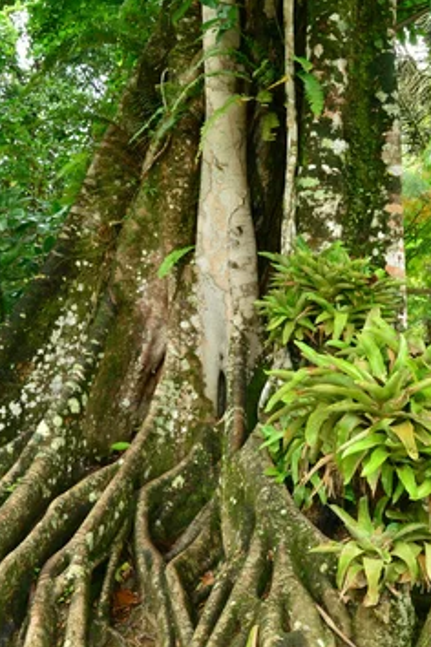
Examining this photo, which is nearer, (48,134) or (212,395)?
(212,395)

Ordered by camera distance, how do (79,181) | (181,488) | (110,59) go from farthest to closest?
(110,59) > (79,181) > (181,488)

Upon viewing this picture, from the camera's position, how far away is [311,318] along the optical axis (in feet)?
11.2

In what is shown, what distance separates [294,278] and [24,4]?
490 inches

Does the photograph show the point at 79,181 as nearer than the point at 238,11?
No

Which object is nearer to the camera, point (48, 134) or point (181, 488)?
point (181, 488)

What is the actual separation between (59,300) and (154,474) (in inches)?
55.8

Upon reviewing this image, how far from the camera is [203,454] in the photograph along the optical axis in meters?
4.09

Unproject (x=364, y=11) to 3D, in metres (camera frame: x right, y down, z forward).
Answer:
(0.93, -1.93, 4.09)

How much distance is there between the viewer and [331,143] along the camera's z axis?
390 centimetres

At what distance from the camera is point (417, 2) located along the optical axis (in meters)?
5.72

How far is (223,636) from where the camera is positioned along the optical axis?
277cm

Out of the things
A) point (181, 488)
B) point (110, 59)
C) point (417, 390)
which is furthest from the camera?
point (110, 59)

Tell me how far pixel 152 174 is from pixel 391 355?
102 inches

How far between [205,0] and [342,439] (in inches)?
106

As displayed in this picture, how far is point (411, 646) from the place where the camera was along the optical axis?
2.62m

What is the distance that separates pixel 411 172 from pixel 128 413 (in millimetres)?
6895

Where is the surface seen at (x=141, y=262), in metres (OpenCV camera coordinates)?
(-0.51, -0.42, 4.63)

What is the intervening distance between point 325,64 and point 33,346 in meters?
2.62

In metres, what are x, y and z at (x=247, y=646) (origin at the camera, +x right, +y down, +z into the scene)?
(0.13, 1.34, 2.67)

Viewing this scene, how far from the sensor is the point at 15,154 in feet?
18.4

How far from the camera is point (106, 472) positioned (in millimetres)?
3994

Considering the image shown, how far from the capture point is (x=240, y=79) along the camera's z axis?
445 centimetres
